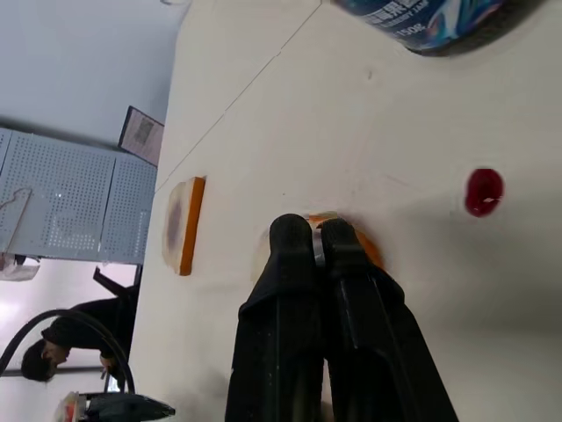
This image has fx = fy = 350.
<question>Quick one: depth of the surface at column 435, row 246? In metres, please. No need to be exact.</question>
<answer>The camera is 0.12 metres from the surface at column 435, row 246.</answer>
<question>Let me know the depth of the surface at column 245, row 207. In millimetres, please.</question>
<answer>270 millimetres from the camera.</answer>
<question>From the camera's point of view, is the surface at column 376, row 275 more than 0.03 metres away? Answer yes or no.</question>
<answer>Yes.</answer>
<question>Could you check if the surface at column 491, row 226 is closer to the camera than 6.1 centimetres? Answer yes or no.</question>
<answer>No.</answer>
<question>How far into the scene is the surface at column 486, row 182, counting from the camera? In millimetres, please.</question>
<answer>About 108 millimetres from the camera.</answer>
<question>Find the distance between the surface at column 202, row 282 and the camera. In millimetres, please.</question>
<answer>Maybe 336 millimetres.</answer>
